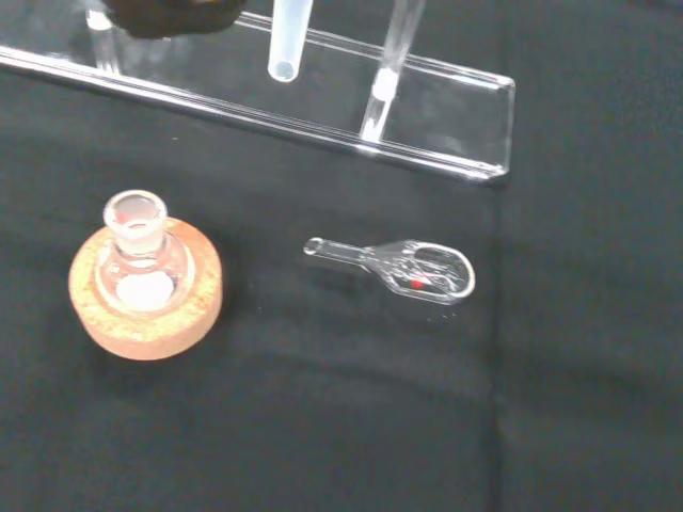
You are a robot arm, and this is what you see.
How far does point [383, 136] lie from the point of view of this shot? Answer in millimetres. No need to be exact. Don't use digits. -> four hundred seventy-three millimetres
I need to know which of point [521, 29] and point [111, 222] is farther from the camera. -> point [521, 29]
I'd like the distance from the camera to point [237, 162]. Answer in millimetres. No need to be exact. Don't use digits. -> four hundred forty millimetres
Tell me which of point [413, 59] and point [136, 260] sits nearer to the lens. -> point [136, 260]
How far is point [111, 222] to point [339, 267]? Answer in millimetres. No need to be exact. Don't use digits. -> one hundred forty-eight millimetres
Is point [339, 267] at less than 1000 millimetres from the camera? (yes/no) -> yes
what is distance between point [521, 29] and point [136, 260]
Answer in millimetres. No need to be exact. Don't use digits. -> three hundred ninety-one millimetres
